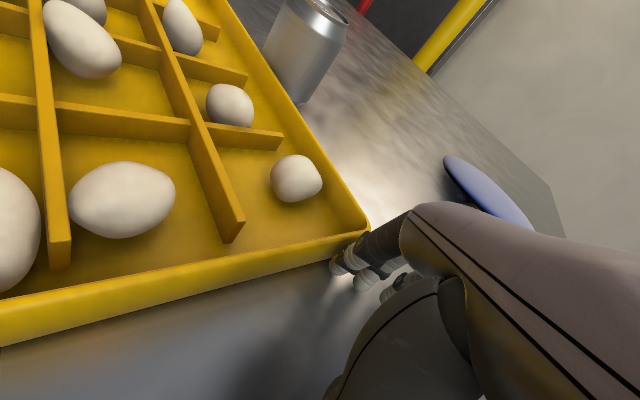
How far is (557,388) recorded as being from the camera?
4.2cm

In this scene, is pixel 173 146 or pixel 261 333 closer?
pixel 261 333

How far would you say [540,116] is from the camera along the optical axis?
1.702 m

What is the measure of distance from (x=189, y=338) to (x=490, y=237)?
0.420ft

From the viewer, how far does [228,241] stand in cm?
16.4

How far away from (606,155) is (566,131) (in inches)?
9.04

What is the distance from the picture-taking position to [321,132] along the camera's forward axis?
33.3cm

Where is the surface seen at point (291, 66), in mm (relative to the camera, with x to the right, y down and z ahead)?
(-28, -131, 287)

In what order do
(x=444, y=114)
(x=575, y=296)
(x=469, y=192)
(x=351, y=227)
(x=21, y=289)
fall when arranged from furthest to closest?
(x=444, y=114) > (x=469, y=192) > (x=351, y=227) > (x=21, y=289) > (x=575, y=296)

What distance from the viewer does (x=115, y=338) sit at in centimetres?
11.7

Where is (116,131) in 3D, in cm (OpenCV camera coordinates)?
(-11.7, -3.9, 16.7)

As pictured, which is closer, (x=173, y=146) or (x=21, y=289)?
(x=21, y=289)

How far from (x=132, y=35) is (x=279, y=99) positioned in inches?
5.11

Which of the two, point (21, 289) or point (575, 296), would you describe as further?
point (21, 289)

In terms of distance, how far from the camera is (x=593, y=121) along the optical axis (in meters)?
1.586

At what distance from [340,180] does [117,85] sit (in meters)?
0.168

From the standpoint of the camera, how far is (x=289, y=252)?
0.154m

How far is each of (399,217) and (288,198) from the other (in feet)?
0.292

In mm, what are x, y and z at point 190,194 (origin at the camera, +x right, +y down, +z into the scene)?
(-77, -3, 174)

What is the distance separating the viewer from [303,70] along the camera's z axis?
290 mm

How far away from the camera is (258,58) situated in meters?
0.296

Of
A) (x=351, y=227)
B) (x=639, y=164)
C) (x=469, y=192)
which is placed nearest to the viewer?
(x=351, y=227)

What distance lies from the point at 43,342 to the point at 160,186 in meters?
0.069
